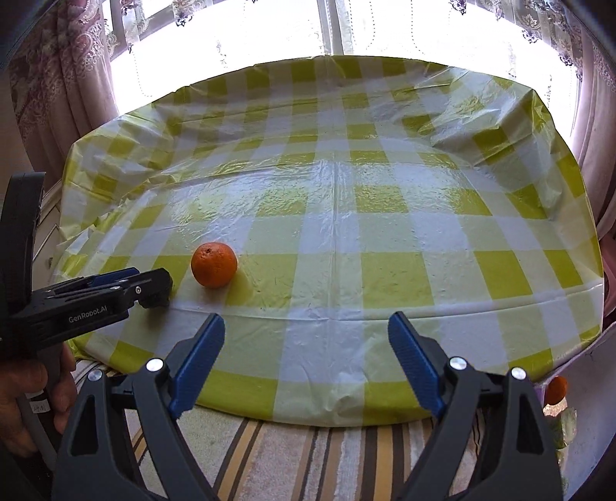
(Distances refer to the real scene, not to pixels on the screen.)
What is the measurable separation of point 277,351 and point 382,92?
53.7 cm

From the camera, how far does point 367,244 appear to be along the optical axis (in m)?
0.21

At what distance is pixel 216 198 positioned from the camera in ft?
0.99

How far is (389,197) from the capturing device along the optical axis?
0.837 feet

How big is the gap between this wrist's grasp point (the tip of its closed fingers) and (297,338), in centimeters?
3.9

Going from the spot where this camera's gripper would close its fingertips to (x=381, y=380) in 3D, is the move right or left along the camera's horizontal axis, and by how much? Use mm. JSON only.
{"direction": "right", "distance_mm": 46}

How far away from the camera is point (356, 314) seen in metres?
0.17

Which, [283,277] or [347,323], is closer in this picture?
[347,323]

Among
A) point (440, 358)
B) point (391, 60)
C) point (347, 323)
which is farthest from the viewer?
point (391, 60)

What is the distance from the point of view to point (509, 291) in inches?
5.95

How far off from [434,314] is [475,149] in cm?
30.1

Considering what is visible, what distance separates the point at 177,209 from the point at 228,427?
29.2 cm

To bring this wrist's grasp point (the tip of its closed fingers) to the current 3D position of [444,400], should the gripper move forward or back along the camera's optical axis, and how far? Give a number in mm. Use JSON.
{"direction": "back", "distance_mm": 73}

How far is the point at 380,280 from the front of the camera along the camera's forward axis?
0.599 feet

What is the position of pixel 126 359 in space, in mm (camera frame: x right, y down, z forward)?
(-166, 96, 154)

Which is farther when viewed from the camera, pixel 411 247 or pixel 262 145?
pixel 262 145

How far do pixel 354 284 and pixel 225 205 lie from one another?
19.5cm

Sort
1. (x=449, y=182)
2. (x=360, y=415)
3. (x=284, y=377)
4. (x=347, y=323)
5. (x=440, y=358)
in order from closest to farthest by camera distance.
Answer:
(x=440, y=358)
(x=360, y=415)
(x=284, y=377)
(x=347, y=323)
(x=449, y=182)

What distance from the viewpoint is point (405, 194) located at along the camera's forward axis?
0.26 metres

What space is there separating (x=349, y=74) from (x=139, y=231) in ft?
1.80

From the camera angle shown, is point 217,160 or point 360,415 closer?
point 360,415

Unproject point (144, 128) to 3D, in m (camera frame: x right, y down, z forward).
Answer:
(-0.404, -0.309, 0.423)

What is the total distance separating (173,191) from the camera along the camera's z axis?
1.146 feet

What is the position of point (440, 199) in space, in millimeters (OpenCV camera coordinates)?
(158, -65, 245)

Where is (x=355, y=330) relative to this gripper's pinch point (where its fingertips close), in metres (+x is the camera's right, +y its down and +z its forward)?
(0.033, 0.017, 0.029)

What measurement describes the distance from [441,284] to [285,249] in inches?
5.57

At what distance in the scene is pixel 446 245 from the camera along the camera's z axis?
197 millimetres
